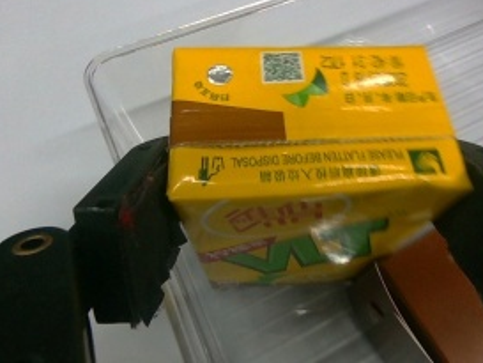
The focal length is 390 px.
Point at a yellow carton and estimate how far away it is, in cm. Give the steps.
Position in the image: (317, 167)
Opposite edges: (170, 166), (462, 163)
Apparent size = √((462 − 170)² + (166 − 163)²) = 292 px
True size ≈ 5.9 cm
Distance from the camera = focal length × true size ÷ apparent size = 390 × 5.9 ÷ 292 = 7.9 cm
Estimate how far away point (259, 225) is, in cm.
8.5
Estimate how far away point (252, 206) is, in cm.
7.6
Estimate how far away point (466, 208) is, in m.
0.081
